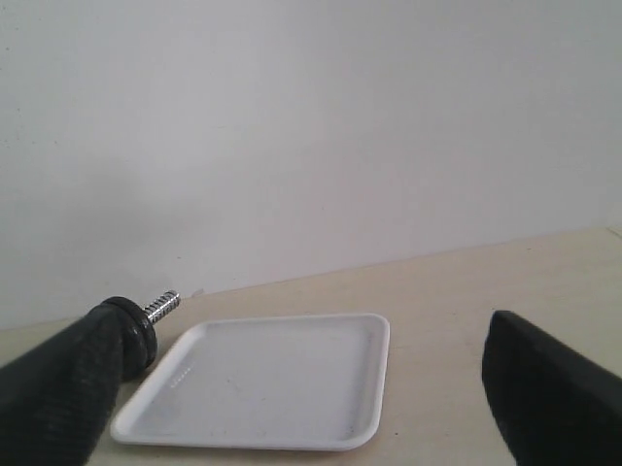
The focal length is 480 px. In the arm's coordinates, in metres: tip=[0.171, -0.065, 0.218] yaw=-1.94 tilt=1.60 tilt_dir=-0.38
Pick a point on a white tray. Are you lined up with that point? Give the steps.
White tray: pixel (262, 378)
Where the gripper would land if it went straight down: below the image
Gap right in the image ~ -0.097 m
Gap up in the image ~ 0.322 m
Image right, in the arm's axes = (cos(yaw), sin(yaw)) = (cos(-1.94), sin(-1.94)) = (-0.361, -0.933)
Image up, in the arm's axes = (-sin(yaw), cos(yaw)) = (0.933, -0.361)
Move = gap right * image right + gap up * image up = -0.097 * (-0.361, -0.933) + 0.322 * (0.933, -0.361) = (0.335, -0.026) m
Target = tip + move = (0.171, -0.065) + (0.335, -0.026) = (0.506, -0.091) m
Distance to move = sqrt(0.335**2 + (-0.026)**2) = 0.336 m
Lined up (within 0.02 m)? 0.336 >= 0.02, so no
